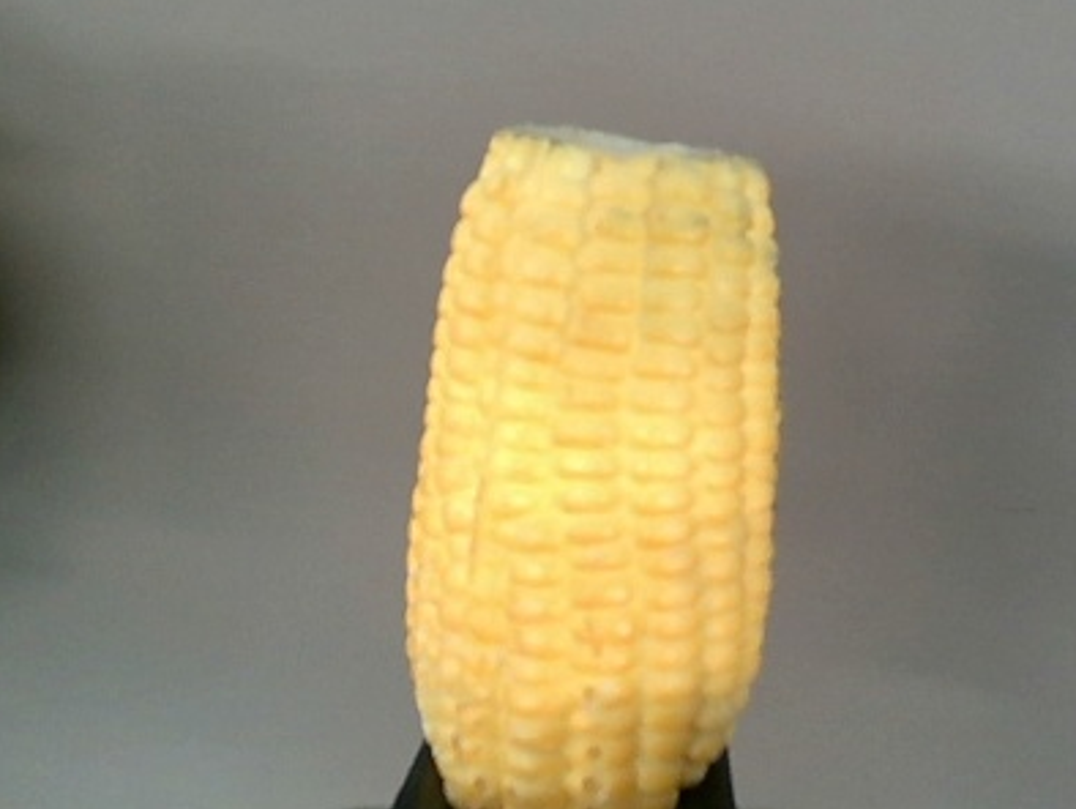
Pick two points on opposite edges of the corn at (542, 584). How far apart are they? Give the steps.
Physical size ≈ 4.4 cm
Edges: (407, 577), (767, 598)
Size in pixels = √((767 − 407)² + (598 − 577)²) = 361 px
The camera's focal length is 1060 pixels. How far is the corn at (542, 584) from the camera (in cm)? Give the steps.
Distance from the camera = focal length × physical size / size in pixels = 1060 × 4.4 / 361 = 12.9 cm
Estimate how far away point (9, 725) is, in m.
0.430
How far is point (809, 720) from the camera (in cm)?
41.8
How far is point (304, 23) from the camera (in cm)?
32.1
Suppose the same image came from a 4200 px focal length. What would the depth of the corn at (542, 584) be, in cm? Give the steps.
Distance from the camera = focal length × physical size / size in pixels = 4200 × 4.4 / 361 = 51.2 cm
